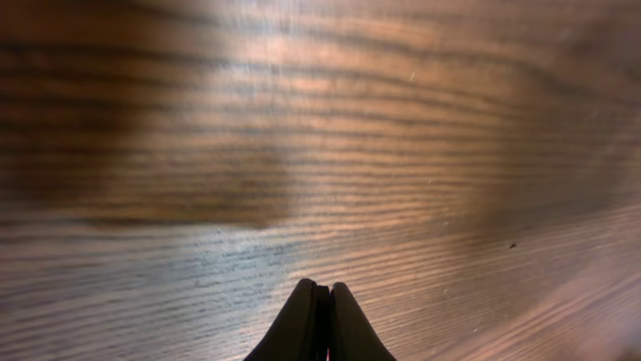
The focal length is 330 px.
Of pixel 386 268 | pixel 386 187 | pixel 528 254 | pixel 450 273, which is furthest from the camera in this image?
pixel 528 254

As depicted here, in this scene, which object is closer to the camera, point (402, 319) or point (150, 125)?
point (150, 125)

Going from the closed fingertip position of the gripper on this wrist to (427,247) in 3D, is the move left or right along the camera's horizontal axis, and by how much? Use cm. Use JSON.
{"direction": "right", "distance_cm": 4.9}

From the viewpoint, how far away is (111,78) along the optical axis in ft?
0.24

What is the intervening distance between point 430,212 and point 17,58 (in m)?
0.14

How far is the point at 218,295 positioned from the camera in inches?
4.42

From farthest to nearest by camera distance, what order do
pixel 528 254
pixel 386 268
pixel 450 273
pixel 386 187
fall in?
pixel 528 254 → pixel 450 273 → pixel 386 268 → pixel 386 187

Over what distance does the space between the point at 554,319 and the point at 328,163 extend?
255 mm

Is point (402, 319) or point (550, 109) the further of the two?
point (402, 319)

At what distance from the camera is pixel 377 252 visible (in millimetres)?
135

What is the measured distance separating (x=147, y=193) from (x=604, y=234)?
0.28m

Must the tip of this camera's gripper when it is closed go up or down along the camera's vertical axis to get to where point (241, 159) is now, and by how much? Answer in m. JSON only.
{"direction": "up", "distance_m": 0.040}

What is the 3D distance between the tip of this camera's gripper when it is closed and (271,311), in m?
0.04

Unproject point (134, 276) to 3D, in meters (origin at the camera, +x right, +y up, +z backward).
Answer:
(-0.056, -0.028, -0.097)

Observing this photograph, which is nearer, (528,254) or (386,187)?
(386,187)

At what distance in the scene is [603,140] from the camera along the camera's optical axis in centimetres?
16.9

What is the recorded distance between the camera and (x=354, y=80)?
0.10 m

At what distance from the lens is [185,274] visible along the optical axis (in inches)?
4.09

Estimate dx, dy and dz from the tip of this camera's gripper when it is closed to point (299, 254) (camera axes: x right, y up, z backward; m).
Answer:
(-0.007, 0.007, -0.024)

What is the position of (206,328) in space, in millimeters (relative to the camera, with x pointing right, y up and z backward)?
(-42, -53, -117)

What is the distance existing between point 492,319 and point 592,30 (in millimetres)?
168

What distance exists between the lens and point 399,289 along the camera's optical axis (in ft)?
0.50

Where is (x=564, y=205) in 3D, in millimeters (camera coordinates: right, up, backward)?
(137, -13, -182)

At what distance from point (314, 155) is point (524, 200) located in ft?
0.40

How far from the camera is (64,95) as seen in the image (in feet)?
0.24

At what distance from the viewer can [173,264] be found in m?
0.10

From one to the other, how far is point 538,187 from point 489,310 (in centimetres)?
8.5
